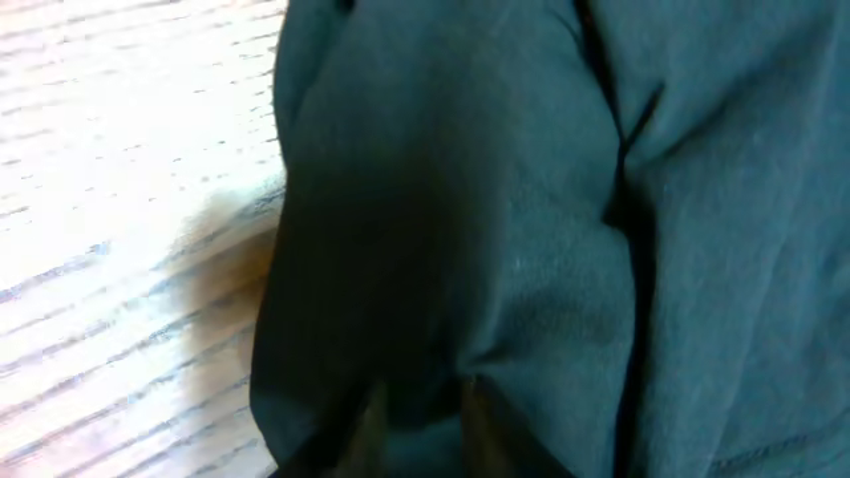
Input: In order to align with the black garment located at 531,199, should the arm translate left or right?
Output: right
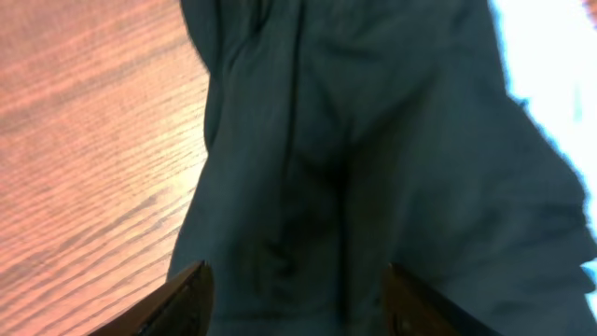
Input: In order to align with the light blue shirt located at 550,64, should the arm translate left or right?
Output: right
